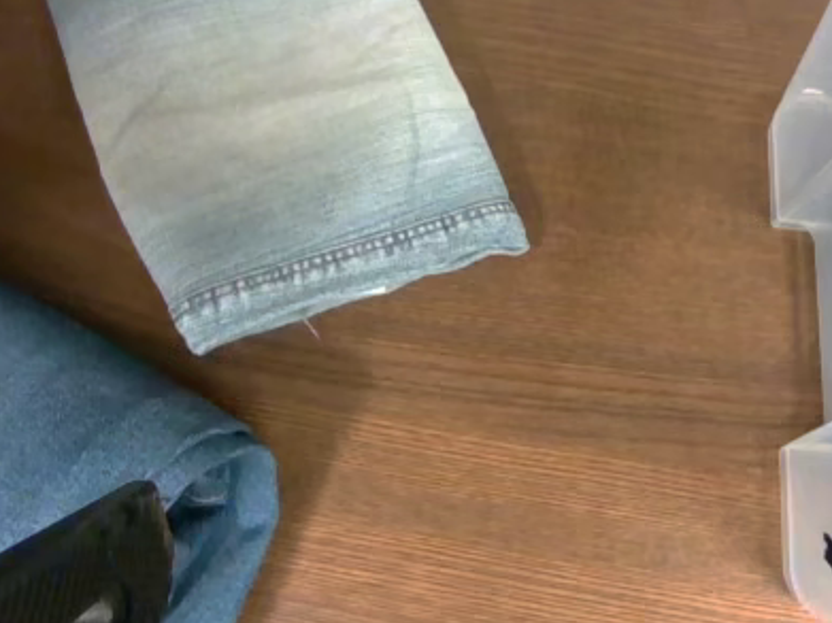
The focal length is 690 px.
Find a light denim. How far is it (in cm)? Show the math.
Location: (303, 177)
Opposite edges: (93, 138), (428, 27)
Apparent size = √((428 − 93)² + (138 − 27)²) = 353 px
Physical size ≈ 15.8 cm
Depth = focal length × physical size / apparent size = 690 × 15.8 / 353 = 30.9 cm
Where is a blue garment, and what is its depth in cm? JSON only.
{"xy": [1, 417], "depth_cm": 24.7}
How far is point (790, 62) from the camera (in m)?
0.363
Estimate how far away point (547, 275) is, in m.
0.325
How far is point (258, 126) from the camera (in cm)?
30.0
